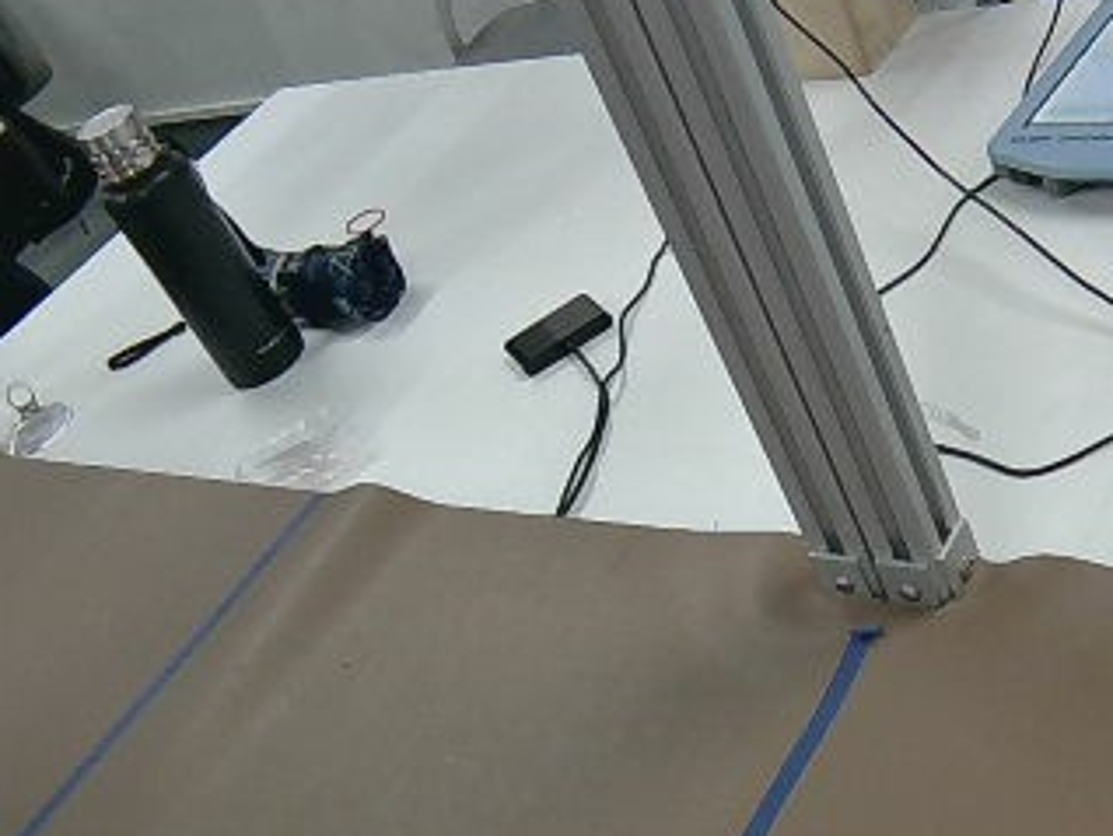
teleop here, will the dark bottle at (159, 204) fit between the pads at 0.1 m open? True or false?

true

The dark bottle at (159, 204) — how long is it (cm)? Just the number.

23.1

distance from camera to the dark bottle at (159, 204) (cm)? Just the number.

119.9

